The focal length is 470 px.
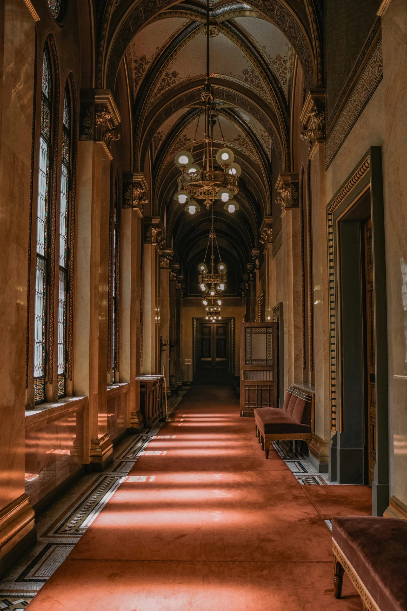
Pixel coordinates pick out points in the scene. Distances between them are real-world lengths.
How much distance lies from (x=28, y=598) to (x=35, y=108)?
4.24 metres

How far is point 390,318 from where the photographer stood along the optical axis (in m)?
3.67

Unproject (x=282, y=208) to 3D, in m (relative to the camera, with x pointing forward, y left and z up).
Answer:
(9.44, -1.58, 1.94)

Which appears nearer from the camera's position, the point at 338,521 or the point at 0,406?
the point at 338,521

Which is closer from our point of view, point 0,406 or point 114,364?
point 0,406

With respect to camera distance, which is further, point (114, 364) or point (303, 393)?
point (114, 364)

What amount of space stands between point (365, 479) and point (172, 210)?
1307 centimetres

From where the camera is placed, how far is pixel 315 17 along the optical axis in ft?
21.0

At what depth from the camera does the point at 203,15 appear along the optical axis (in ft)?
26.8

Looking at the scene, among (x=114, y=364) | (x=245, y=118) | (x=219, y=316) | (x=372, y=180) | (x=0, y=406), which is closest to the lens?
(x=0, y=406)

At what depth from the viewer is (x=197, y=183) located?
19.5 ft

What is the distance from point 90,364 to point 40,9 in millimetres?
3976

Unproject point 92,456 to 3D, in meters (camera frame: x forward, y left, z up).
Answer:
(6.05, 1.42, -1.93)

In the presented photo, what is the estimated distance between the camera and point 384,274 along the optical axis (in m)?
3.84

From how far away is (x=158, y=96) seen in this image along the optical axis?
10188mm

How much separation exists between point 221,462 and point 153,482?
4.46ft

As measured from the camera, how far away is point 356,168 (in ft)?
15.1

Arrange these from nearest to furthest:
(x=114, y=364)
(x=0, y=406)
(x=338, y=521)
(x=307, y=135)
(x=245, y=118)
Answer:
1. (x=338, y=521)
2. (x=0, y=406)
3. (x=307, y=135)
4. (x=114, y=364)
5. (x=245, y=118)

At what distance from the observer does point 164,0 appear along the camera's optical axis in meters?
7.29

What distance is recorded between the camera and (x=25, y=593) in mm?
2965

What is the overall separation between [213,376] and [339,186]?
20.5 m

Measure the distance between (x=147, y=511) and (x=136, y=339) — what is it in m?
5.07

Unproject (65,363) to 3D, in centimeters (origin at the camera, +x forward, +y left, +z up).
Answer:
(591, 172, -72)
